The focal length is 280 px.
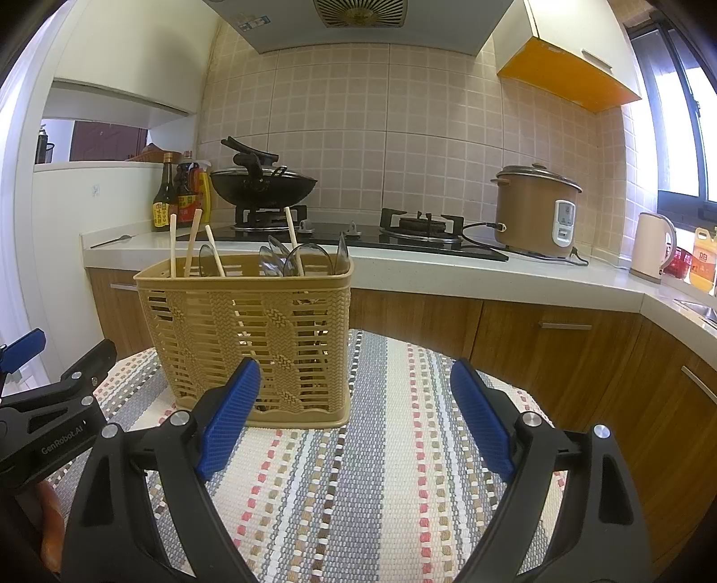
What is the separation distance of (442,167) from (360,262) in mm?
695

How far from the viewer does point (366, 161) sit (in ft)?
3.02

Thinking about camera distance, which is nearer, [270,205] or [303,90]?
[270,205]

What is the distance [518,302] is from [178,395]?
515 millimetres

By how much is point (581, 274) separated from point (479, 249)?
253 mm

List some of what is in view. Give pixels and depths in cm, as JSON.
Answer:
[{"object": "stove", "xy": [358, 236], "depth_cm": 54.6}, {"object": "basket", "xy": [250, 341], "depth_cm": 19.7}]

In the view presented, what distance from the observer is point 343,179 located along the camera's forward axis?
946mm

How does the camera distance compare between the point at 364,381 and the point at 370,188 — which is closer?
the point at 364,381

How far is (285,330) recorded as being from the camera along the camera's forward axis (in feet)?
0.64

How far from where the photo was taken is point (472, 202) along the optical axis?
92.6 centimetres

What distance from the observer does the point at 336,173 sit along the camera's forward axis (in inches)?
37.08

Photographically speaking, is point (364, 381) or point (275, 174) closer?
point (364, 381)

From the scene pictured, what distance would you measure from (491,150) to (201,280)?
3.462 feet

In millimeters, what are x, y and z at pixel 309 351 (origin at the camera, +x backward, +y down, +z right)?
(-206, 46, -36)

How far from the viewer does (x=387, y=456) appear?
0.667ft

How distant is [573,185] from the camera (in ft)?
1.74

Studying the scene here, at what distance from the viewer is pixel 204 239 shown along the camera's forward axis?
21.40 inches

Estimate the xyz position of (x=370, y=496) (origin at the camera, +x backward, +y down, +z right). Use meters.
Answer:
(-0.165, 0.153, 0.010)
